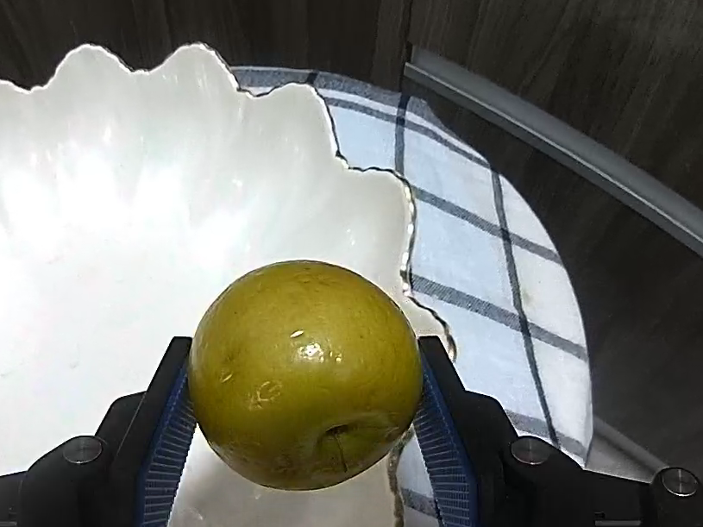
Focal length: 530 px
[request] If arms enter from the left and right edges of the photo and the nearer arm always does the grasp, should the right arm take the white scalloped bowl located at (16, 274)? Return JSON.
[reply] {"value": "no"}
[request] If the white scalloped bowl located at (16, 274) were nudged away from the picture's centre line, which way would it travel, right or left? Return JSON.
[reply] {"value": "left"}
